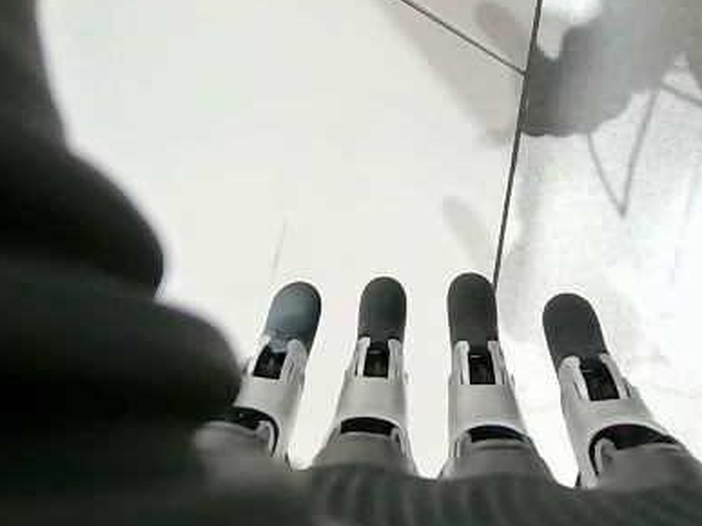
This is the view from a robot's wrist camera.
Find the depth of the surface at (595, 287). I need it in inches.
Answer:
22.5 in.
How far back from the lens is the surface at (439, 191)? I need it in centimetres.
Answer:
44.5 cm.
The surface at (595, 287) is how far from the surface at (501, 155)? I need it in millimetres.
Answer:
191 mm.
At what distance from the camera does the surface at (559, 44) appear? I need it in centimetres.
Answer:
57.5 cm.
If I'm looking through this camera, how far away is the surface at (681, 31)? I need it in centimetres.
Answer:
51.8 cm.
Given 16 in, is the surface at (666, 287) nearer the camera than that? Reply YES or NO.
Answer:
NO.
